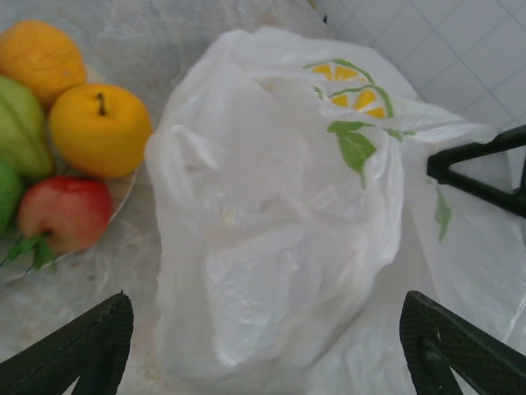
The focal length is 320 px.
Q: If you stood in front of the camera looking at it, would the red apple be on your left?
A: No.
Q: Seen from the camera, to align the gripper with the red apple, should I move the red apple left or right?
A: Right.
Q: If the orange at pixel (99, 121) is the target, which direction of camera turn would correct the aim, left or right?
A: Left.
